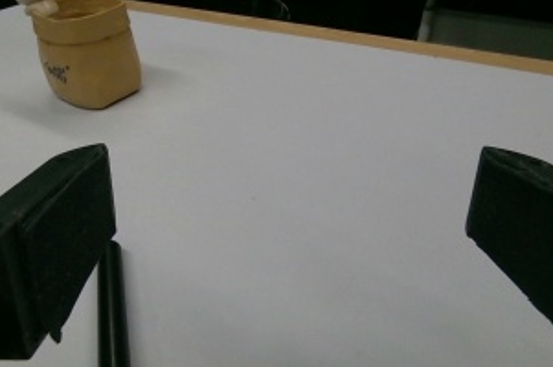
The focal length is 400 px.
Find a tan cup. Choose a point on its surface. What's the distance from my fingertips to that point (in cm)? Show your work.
Where the fingertips would meet: at (286, 169), depth ≈ 11.2 cm
Tan cup: at (89, 57), depth ≈ 30.7 cm
Ahead = object depth − fingertip depth = 30.7 − 11.2 = 19.5 cm
Right of the fingertips ≈ -13.6 cm
Down from the fingertips ≈ -7.5 cm
Distance = √(ahead² + right² + down²) = √(19.5² + (-13.6)² + (-7.5)²) = 24.9 cm
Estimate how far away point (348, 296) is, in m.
0.179
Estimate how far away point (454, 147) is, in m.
0.271
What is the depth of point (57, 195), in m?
0.070
